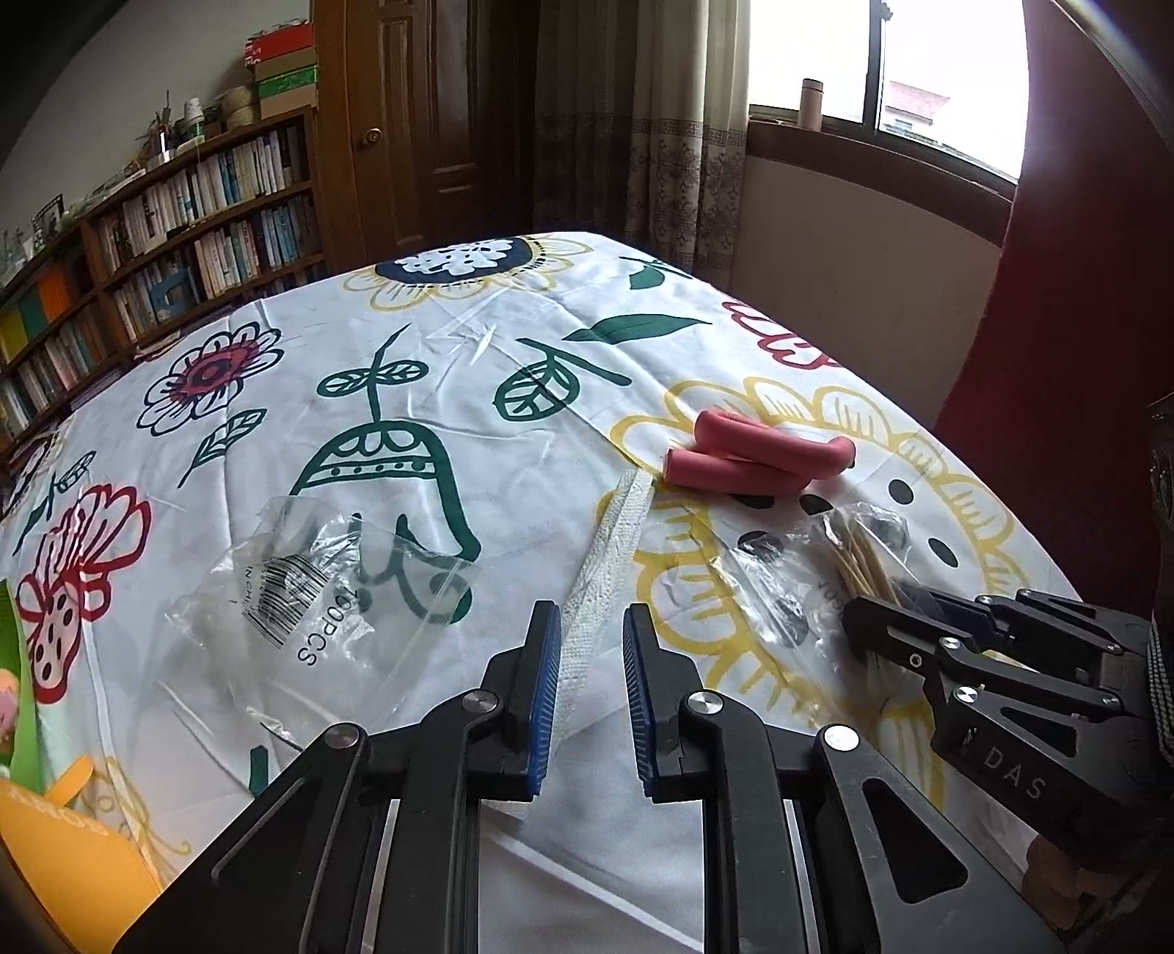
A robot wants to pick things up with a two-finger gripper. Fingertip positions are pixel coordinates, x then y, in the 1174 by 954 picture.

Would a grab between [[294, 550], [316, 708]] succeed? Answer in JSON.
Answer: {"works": true}

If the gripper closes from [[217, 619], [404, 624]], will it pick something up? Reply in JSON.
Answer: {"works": false, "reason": "slips"}

